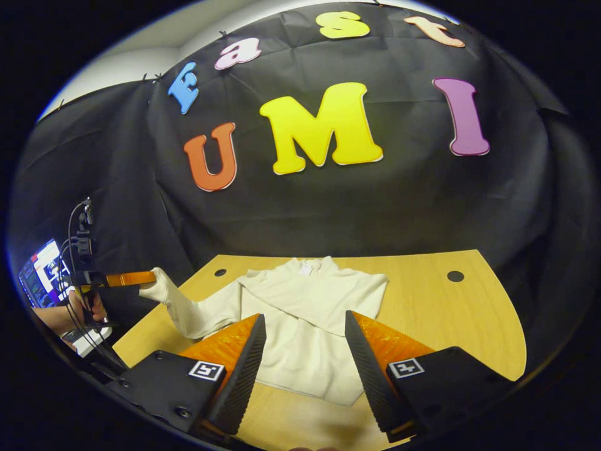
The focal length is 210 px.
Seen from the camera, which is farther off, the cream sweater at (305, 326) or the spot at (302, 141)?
The spot at (302, 141) sits farther back.
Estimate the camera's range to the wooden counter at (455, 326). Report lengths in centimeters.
Around 29.0 centimeters.
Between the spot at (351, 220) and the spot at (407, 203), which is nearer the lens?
The spot at (407, 203) is closer.
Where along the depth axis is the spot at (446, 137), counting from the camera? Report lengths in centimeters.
43.2 centimeters, roughly.
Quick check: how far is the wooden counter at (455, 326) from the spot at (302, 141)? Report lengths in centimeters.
Around 72.0 centimeters, point to point.
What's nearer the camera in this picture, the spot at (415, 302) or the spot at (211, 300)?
The closer one is the spot at (415, 302).
